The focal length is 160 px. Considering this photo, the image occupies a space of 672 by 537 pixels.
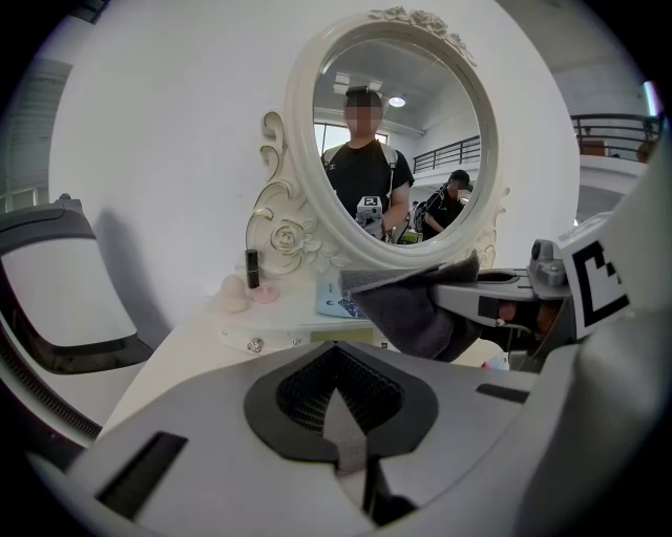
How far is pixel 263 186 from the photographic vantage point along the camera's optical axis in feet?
0.85

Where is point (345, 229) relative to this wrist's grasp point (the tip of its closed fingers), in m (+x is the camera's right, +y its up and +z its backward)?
(0.013, 0.123, -0.178)

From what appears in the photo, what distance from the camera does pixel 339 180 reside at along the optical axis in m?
0.71

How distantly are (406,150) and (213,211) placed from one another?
605.7 centimetres

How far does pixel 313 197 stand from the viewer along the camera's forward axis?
26.2 centimetres

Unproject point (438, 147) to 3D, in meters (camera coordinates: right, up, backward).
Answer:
(3.034, 3.500, -3.484)

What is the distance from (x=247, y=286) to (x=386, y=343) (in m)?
0.30

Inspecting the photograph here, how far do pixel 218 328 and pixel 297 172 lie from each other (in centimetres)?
30.3

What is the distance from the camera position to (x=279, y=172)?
0.817 feet

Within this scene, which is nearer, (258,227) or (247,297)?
(247,297)

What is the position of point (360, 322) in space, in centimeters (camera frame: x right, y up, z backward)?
(4.2, -8.9, -24.2)

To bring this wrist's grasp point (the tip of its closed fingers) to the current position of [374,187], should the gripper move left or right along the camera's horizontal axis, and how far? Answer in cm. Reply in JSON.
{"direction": "right", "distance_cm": 18.1}

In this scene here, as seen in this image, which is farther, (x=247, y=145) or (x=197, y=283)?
(x=197, y=283)

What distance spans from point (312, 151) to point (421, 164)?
229.20 inches

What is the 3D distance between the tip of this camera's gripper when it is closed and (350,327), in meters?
0.14

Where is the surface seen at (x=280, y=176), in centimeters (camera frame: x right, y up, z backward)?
(-9.5, 16.1, -25.2)

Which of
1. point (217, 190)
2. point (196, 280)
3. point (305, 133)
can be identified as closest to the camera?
point (305, 133)

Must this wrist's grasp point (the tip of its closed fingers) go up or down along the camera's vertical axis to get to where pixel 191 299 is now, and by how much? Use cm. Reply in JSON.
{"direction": "down", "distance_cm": 4.0}

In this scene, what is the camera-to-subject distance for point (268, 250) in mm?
295

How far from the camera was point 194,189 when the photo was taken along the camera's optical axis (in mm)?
250

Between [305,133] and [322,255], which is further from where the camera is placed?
[322,255]

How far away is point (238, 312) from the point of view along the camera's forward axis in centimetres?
21.6

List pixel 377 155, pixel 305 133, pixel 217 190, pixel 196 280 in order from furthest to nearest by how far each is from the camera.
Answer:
pixel 377 155, pixel 196 280, pixel 217 190, pixel 305 133

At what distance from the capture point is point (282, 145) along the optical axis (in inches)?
8.93

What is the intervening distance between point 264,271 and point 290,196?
0.511 ft

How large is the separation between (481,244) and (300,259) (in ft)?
1.54

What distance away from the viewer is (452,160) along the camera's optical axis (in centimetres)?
322.5
